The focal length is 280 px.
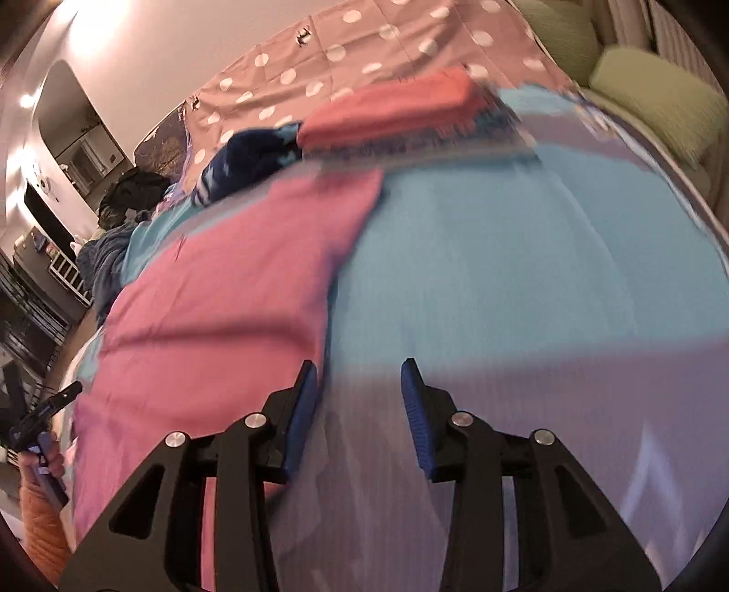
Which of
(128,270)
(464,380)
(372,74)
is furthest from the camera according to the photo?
(128,270)

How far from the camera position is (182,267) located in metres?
0.31

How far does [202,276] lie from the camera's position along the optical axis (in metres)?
0.27

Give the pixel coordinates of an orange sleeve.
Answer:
(39, 515)

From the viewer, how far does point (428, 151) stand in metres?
0.23

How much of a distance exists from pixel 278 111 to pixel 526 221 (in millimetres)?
923

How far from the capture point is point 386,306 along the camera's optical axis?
0.16 m

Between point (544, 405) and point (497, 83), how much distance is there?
80.3 cm

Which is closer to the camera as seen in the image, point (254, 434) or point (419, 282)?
point (254, 434)

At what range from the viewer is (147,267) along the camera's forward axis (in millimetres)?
396

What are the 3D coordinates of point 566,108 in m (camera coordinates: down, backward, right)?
(-0.337, -0.314, 0.370)

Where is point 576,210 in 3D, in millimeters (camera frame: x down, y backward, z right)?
(-66, -162, 167)

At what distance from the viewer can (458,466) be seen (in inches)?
2.50

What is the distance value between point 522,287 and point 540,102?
0.48 m

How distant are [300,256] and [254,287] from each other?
46 mm

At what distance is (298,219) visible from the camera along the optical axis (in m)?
0.25

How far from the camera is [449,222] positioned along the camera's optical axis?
187mm

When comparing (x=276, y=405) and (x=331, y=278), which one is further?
(x=331, y=278)
